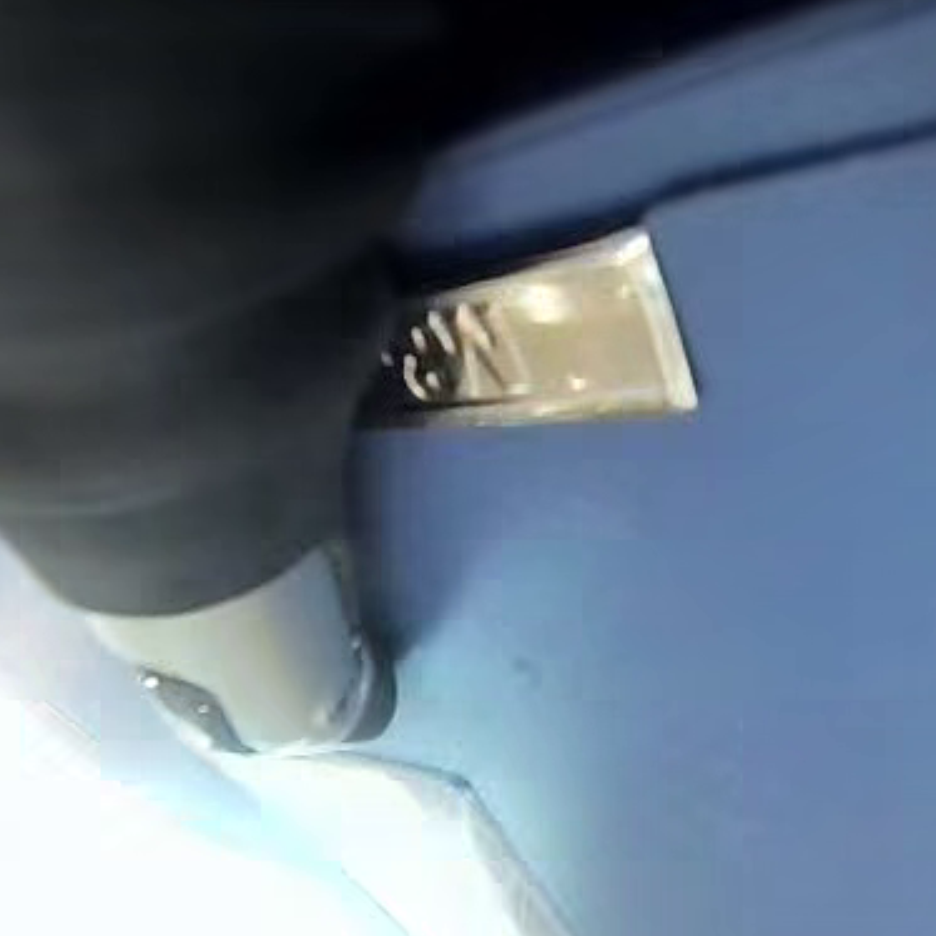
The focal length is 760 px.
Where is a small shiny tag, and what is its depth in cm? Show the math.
Position in the image: (568, 337)
Edge pixels: (520, 269), (530, 422)
Apparent size = sqrt((530 - 520)**2 + (422 - 269)**2) = 153 px
Physical size ~ 1.3 cm
Depth = focal length * physical size / apparent size = 760 * 1.3 / 153 = 6.5 cm
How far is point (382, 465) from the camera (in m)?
0.081
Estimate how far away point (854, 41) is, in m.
0.040
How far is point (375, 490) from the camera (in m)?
0.084
